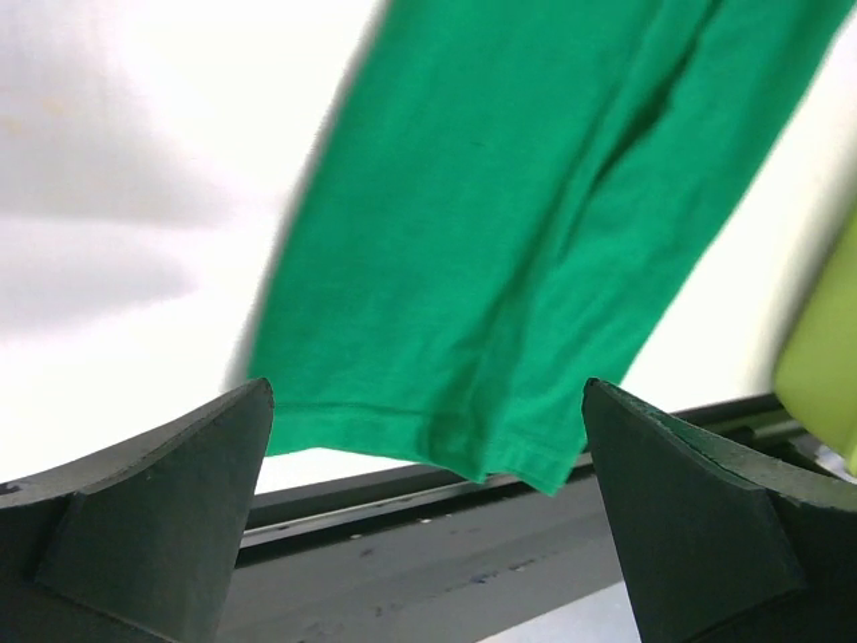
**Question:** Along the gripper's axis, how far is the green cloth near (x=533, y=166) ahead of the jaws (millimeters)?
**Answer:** Roughly 104 millimetres.

